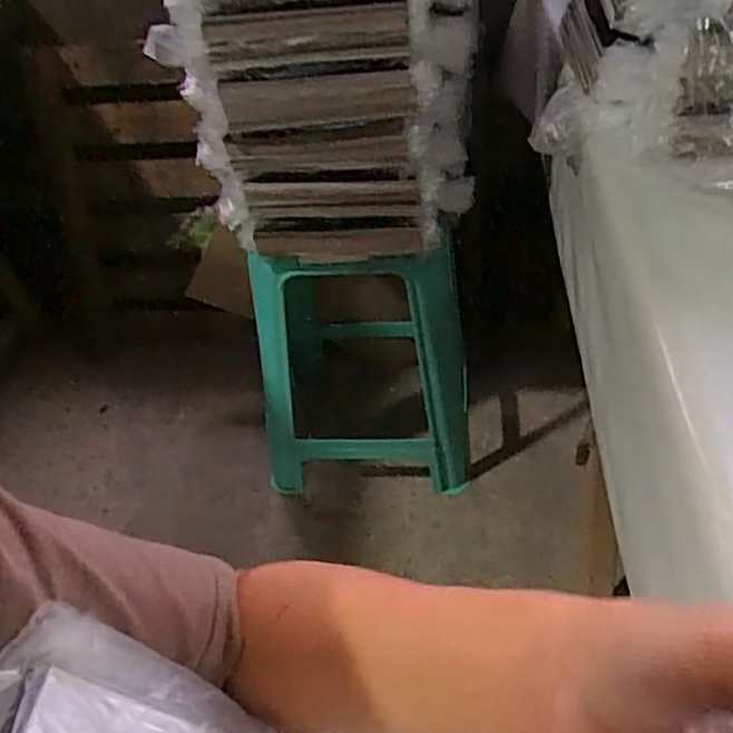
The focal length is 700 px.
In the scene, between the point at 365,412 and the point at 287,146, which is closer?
the point at 287,146

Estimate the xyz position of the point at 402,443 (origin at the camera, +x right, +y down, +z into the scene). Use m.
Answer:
(0.069, 0.147, 1.321)

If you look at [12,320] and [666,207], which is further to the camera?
[12,320]

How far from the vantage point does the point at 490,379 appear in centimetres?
149.1

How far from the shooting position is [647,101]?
2.257ft

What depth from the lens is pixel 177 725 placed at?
0.885 feet

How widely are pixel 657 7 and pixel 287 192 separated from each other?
50.1cm

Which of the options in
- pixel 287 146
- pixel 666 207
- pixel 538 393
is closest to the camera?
pixel 666 207

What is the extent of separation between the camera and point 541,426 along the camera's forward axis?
4.779ft

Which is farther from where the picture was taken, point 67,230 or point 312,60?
point 67,230

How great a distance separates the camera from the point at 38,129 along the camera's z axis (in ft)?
5.099

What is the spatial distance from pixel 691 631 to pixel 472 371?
1.311m

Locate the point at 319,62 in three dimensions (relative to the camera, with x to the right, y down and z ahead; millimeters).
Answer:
(-56, -362, 831)

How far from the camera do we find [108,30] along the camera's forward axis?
1389 mm

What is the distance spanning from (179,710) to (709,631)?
19.7 centimetres

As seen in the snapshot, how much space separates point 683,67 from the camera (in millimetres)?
657

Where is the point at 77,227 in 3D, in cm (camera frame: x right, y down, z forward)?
(-68.2, -32.7, 164.4)

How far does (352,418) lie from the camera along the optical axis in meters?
1.701

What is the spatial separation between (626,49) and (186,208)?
1084mm

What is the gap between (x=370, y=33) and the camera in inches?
31.94

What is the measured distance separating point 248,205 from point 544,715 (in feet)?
2.864

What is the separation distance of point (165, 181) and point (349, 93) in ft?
2.620

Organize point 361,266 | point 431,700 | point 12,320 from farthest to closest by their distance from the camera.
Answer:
point 12,320 > point 361,266 > point 431,700
